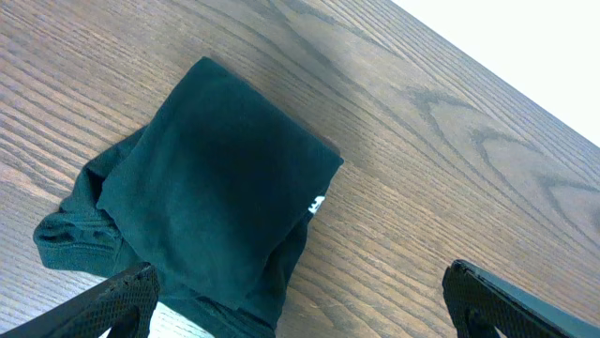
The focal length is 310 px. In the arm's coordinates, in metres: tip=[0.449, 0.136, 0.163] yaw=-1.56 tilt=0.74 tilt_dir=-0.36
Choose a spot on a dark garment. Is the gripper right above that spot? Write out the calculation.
Dark garment: pixel (190, 201)
Going straight down, the gripper lands at: (240, 254)
Gap right in the picture ≈ -0.038 m
Gap up in the picture ≈ 0.037 m
Picture right, in the arm's axes = (cos(yaw), sin(yaw)) = (cos(-1.56), sin(-1.56)) = (0.011, -1.000)
Picture up, in the arm's axes = (-sin(yaw), cos(yaw)) = (1.000, 0.011)
Move = gap right * picture right + gap up * picture up = -0.038 * (0.011, -1.000) + 0.037 * (1.000, 0.011) = (0.037, 0.038) m
Target = tip + move = (0.449, 0.136) + (0.037, 0.038) = (0.486, 0.174) m
Length of the move = sqrt(0.037^2 + 0.038^2) = 0.053 m
Lined up (within 0.02 m)? 0.053 >= 0.02, so no
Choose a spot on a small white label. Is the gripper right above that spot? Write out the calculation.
Small white label: pixel (320, 198)
Going straight down, the gripper lands at: (240, 254)
Gap right in the picture ≈ 0.068 m
Gap up in the picture ≈ 0.046 m
Picture right, in the arm's axes = (cos(yaw), sin(yaw)) = (cos(-1.56), sin(-1.56)) = (0.011, -1.000)
Picture up, in the arm's axes = (-sin(yaw), cos(yaw)) = (1.000, 0.011)
Move = gap right * picture right + gap up * picture up = 0.068 * (0.011, -1.000) + 0.046 * (1.000, 0.011) = (0.047, -0.067) m
Target = tip + move = (0.449, 0.136) + (0.047, -0.067) = (0.496, 0.069) m
Length of the move = sqrt(0.047^2 + (-0.067)^2) = 0.082 m
Lined up (within 0.02 m)? 0.082 >= 0.02, so no
